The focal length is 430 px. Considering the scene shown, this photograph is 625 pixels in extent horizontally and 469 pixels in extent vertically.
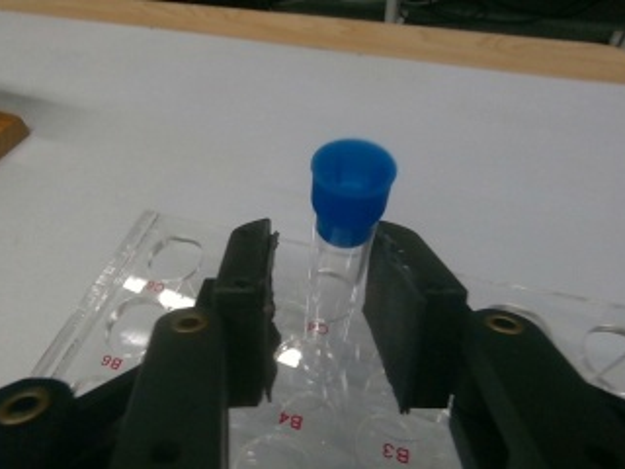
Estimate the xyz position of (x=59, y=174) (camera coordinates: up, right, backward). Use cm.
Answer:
(3.8, -16.2, -25.9)

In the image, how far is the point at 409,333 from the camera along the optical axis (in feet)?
0.252

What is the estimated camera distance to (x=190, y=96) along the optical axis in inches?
12.19

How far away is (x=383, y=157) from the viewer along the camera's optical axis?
7.6 cm

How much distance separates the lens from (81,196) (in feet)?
0.810

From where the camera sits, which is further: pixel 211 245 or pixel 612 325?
pixel 211 245

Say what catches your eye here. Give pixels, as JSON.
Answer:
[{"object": "clear plastic rack", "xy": [120, 315]}]

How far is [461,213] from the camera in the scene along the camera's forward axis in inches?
9.00

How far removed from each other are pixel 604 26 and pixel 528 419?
1966mm

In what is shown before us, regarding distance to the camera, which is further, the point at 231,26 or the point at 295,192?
the point at 231,26

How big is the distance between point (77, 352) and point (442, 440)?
155 mm

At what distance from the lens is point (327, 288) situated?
0.321 feet

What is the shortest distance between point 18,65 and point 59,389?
41.2 centimetres

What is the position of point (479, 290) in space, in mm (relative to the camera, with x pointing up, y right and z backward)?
(-25, 75, -199)

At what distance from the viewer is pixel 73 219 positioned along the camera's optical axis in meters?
0.235

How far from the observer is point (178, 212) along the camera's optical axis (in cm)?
23.6

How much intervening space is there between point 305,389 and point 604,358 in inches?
4.24

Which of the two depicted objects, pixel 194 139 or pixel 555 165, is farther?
pixel 194 139
